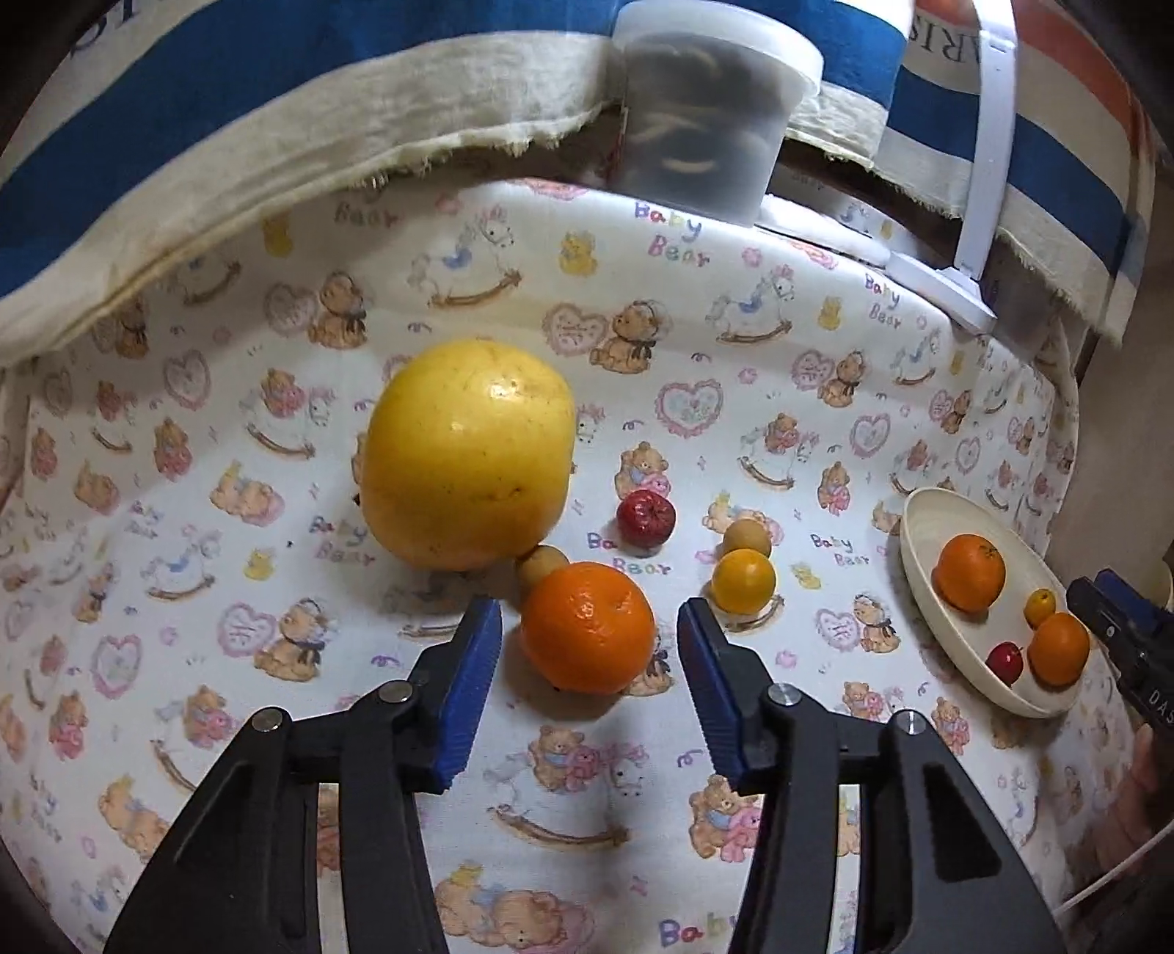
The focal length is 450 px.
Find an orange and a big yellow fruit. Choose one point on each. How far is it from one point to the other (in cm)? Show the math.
Orange: pixel (588, 628), depth: about 13.1 cm
Big yellow fruit: pixel (468, 453), depth: about 13.1 cm
Offset across the image: about 6.3 cm
Depth offset = 13.1 - 13.1 = 0.0 cm
Straight-line distance = sqrt(offset across the image^2 + depth offset^2) = sqrt(6.3^2 + 0.0^2) = 6.3 cm
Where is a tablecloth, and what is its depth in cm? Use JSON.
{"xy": [221, 558], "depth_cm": 15.6}
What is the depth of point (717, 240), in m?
0.168
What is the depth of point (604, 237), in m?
0.163
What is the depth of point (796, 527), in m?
0.241
